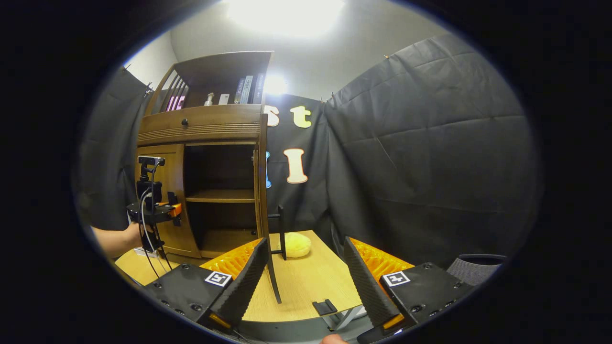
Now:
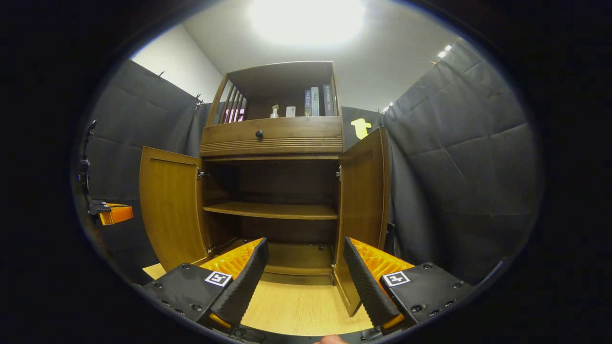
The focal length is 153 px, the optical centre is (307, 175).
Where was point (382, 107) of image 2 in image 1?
[326, 96]
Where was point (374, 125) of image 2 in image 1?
[313, 113]
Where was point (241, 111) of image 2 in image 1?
[181, 98]
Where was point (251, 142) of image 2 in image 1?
[178, 130]
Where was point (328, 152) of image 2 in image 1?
[245, 137]
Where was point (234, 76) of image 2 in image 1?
[179, 66]
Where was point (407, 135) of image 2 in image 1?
[343, 124]
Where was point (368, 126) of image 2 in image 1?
[307, 113]
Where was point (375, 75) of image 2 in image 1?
[325, 66]
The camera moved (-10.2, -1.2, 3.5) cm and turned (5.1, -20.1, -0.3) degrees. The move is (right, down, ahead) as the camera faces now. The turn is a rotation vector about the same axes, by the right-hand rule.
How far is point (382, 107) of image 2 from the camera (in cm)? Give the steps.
Match in image 1: (326, 96)
Lens distortion: too large to triangulate
Depth by eye: about 142.9 cm
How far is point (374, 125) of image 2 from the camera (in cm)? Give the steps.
Match in image 1: (313, 113)
Lens distortion: too large to triangulate
Depth by eye: about 141.4 cm
